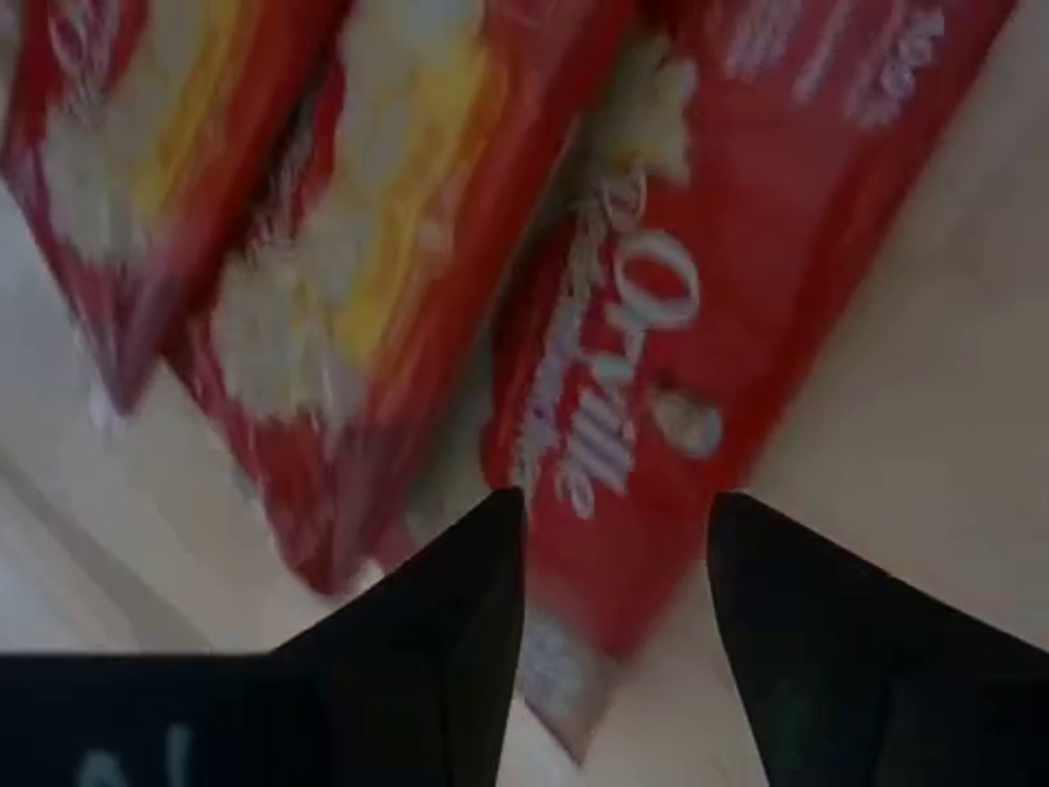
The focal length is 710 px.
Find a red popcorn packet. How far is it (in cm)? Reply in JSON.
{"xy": [781, 106], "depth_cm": 10.0}
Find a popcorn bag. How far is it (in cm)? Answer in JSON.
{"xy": [320, 359], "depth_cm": 14.3}
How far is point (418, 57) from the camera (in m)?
0.124
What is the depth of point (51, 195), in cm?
18.1
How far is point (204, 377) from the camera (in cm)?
16.2
